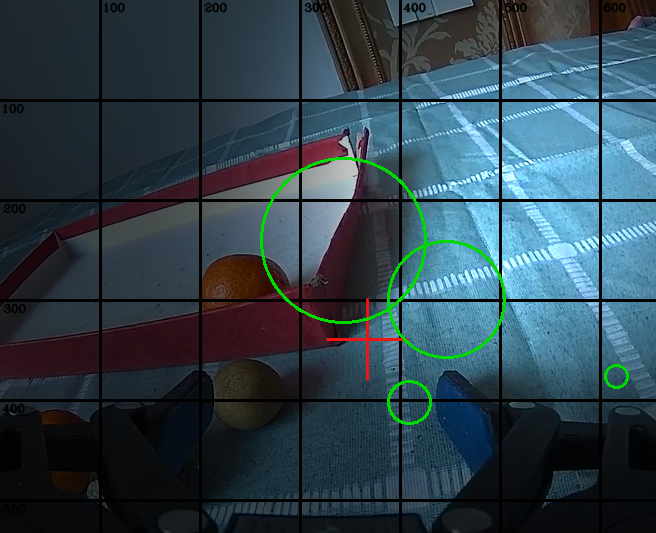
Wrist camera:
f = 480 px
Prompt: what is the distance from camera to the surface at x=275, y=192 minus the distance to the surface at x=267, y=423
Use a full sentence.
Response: Taking the surface at x=267, y=423 as the reference, the surface at x=275, y=192 is farther away by 0.189 meters.

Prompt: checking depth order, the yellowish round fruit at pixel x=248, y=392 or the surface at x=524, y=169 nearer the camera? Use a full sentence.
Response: Depth-wise, of the yellowish round fruit at pixel x=248, y=392 and the surface at x=524, y=169, the nearer is the yellowish round fruit at pixel x=248, y=392.

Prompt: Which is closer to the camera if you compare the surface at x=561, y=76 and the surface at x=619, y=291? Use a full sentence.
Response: Depth-wise, of the surface at x=561, y=76 and the surface at x=619, y=291, the nearer is the surface at x=619, y=291.

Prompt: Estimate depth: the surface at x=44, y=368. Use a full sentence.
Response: The z-distance from the camera to the surface at x=44, y=368 is 0.261 meters.

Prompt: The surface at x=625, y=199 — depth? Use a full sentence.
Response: The surface at x=625, y=199 lies at roughly 0.230 meters from the camera.

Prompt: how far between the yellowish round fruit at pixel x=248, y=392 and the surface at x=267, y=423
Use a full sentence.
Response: The 3D distance between the yellowish round fruit at pixel x=248, y=392 and the surface at x=267, y=423 comes to 0.019 meters.

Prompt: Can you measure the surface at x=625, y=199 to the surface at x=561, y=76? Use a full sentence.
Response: The surface at x=561, y=76 lies at a distance from the surface at x=625, y=199 of about 0.277 meters.

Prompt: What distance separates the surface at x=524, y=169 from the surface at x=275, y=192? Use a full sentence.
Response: In the real scene, the surface at x=524, y=169 and the surface at x=275, y=192 are separated by 0.188 meters, point to point.

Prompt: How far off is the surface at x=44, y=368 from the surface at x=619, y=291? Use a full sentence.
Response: In the real scene, the surface at x=619, y=291 and the surface at x=44, y=368 are separated by 0.315 meters, point to point.

